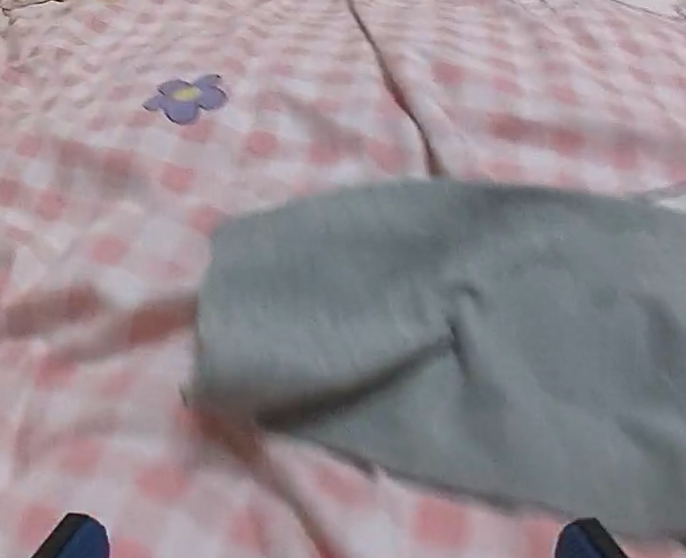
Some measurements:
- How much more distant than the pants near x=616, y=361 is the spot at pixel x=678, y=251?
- 2.9 centimetres
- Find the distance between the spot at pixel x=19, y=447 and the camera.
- 18.3 centimetres
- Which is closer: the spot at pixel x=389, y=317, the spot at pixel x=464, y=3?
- The spot at pixel x=389, y=317
